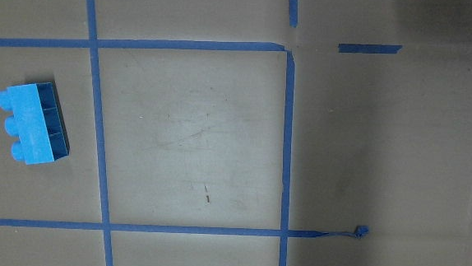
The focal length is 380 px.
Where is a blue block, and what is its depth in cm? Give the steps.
Location: (34, 122)
Edge pixels: (23, 85), (42, 162)
Span in the image = √((42 - 23)² + (162 - 85)²) = 79 px
Physical span ≈ 9.5 cm
Depth = focal length · physical span / span in the image = 380 · 9.5 / 79 = 45.7 cm
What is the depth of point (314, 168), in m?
0.491
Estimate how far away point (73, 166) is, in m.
0.504
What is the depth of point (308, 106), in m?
0.474
